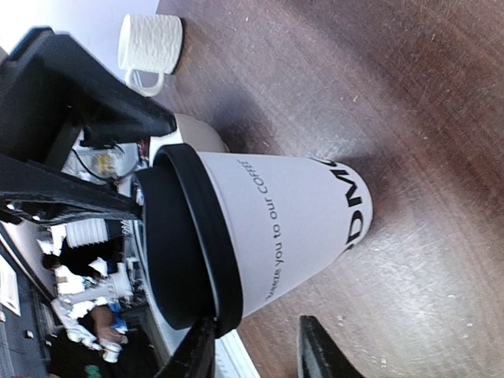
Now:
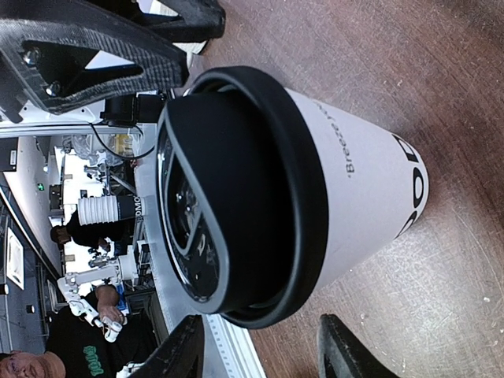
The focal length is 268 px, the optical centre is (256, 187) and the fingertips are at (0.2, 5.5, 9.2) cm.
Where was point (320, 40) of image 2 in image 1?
[281, 60]
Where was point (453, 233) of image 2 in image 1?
[414, 237]
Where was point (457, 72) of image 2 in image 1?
[409, 84]
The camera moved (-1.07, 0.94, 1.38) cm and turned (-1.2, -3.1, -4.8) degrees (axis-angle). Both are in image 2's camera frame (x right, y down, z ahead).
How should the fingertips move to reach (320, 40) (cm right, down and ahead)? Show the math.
Match in image 1: (281, 60)
Lens distortion: too large to triangulate
Depth by eye: about 18.5 cm
Right of the camera: about 5.1 cm
Down from the camera: about -11.5 cm
From the fingertips = (right, down, depth) - fingertips = (5.1, -11.5, 18.5) - (0.2, 5.5, 9.2) = (4.9, -17.0, 9.3) cm
Between the fingers? no
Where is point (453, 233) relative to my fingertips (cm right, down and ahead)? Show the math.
Match in image 1: (414, 237)
Lens distortion: too large to triangulate
Depth by eye: about 11.5 cm
Right of the camera: about 10.6 cm
Down from the camera: about 2.5 cm
From the fingertips = (right, down, depth) - fingertips = (10.6, 2.5, 11.5) - (0.2, 5.5, 9.2) = (10.4, -3.0, 2.3) cm
Between the fingers? no
